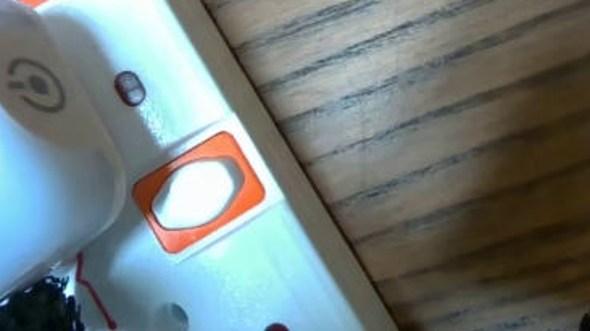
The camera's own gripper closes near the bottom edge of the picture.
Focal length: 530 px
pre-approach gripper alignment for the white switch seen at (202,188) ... 1 inch to the left, 1 inch up.
